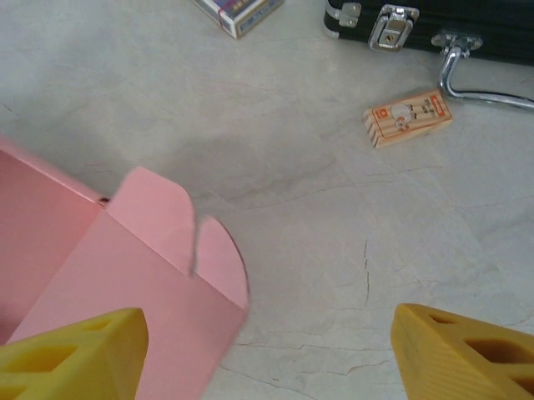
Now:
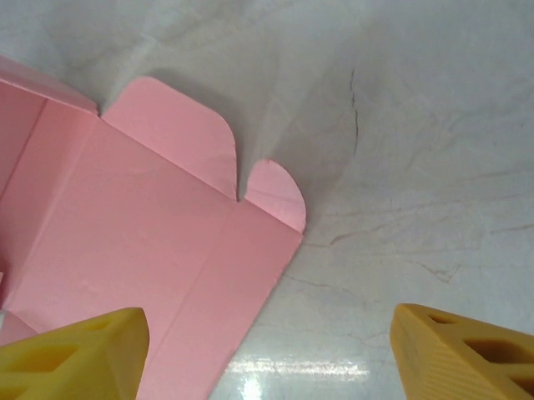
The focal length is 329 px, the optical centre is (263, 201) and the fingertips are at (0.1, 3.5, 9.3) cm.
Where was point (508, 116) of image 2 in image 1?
[466, 288]
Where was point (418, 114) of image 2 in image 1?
[409, 280]
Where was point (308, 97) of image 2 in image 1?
[334, 258]
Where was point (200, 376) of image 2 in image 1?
out of view
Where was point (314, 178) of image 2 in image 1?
[336, 319]
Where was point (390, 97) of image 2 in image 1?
[391, 265]
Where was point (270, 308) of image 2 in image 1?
out of view
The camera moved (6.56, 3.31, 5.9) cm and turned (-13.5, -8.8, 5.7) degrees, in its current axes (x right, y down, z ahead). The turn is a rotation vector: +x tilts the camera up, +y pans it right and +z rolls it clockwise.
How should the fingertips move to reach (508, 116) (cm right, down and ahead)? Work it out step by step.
In image 1: (466, 288)
Lens distortion: small
Without the rotation = (466, 288) rotated by (13.5, 8.8, -5.7) degrees = (541, 189)
Parallax in y = 189 - 116 = 73 px
Pixels from centre = 189 - 201 = -12 px
Depth = (focal length * move down - pixels from centre * move ahead) / parallax = (329 * 3.31 - (-12) * 5.9) / 73 = (1088.99 - (-70.8)) / 73 = 1159.79 / 73 = 15.9 cm
Right of the camera ≈ 12.0 cm
Down from the camera ≈ -4.2 cm
From the fingertips = (right, down, depth) - fingertips = (12.0, -4.2, 15.9) - (0.1, 3.5, 9.3) = (11.9, -7.7, 6.6) cm
Between the fingers? no
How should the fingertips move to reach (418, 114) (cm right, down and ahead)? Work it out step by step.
In image 1: (409, 280)
Lens distortion: small
Without the rotation = (409, 280) rotated by (13.5, 8.8, -5.7) degrees = (474, 186)
Parallax in y = 186 - 114 = 72 px
Pixels from centre = 186 - 201 = -15 px
Depth = (focal length * move down - pixels from centre * move ahead) / parallax = (329 * 3.31 - (-15) * 5.9) / 72 = (1088.99 - (-88.5)) / 72 = 1177.49 / 72 = 16.4 cm
Right of the camera = (x - centre x) * depth / focal length = (418 - 263) * 16.4 / 329 = 7.7 cm
Down from the camera = (y - centre y) * depth / focal length = (114 - 201) * 16.4 / 329 = -4.3 cm
From the fingertips = (right, down, depth) - fingertips = (7.7, -4.3, 16.4) - (0.1, 3.5, 9.3) = (7.6, -7.8, 7.1) cm
Between the fingers? no
